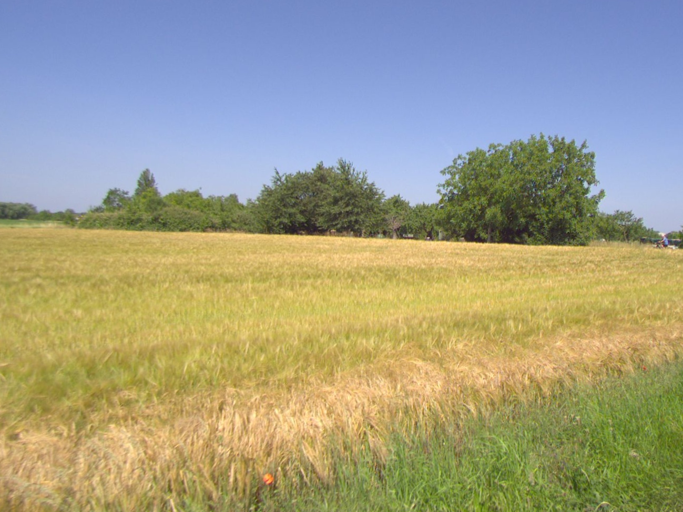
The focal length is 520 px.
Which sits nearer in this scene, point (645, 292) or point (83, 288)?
point (83, 288)

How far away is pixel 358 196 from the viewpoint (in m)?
56.9

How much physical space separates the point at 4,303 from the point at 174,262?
11.6 meters

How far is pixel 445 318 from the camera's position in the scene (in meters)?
9.60

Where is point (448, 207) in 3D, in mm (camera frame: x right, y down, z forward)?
(10796, -4733, 51756)

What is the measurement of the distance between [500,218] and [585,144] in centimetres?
1032

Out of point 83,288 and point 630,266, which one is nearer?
point 83,288

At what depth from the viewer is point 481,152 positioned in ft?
160

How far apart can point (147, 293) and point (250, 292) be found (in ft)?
7.77

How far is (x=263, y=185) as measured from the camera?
6640 cm

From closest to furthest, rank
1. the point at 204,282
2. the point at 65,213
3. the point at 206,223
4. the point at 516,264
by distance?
the point at 204,282, the point at 516,264, the point at 206,223, the point at 65,213

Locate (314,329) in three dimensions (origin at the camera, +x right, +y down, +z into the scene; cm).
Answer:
(-43, 116, 869)

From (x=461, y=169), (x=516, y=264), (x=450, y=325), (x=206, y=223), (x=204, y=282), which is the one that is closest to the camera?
(x=450, y=325)

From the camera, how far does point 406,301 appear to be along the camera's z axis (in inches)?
542

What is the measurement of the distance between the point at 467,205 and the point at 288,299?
39926 mm

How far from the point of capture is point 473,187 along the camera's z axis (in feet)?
176

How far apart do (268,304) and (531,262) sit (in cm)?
2045

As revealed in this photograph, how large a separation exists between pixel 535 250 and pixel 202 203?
159ft

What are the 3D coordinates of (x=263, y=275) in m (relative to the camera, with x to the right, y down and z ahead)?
(-2.55, 0.61, 17.73)

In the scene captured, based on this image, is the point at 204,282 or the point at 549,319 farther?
the point at 204,282

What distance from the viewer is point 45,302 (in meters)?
11.5

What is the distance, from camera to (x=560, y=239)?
4512 cm

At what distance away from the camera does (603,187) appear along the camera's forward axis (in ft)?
151
